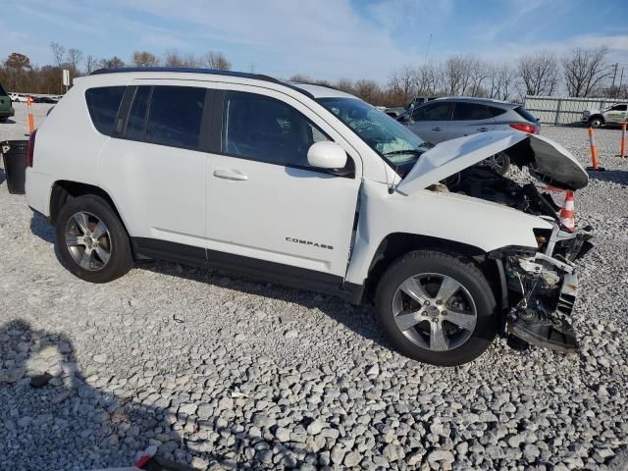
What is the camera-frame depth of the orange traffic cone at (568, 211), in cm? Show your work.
Edge pixels: (570, 191), (570, 231)
Physical size across the line of sight ≈ 28.8 cm
Apparent size = 231 - 191 = 40 px
Focal length ≈ 490 px
Depth = focal length * physical size / apparent size = 490 * 28.8 / 40 = 352.8 cm
